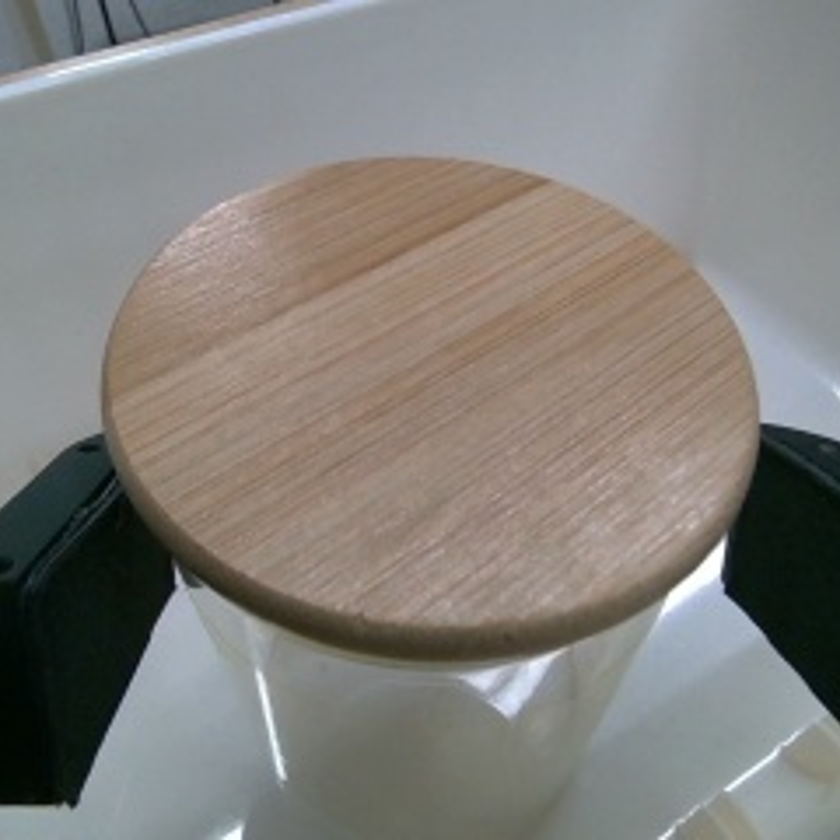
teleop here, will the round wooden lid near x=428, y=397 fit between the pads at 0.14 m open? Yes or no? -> Yes.
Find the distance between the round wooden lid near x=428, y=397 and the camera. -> Approx. 7.4 cm.
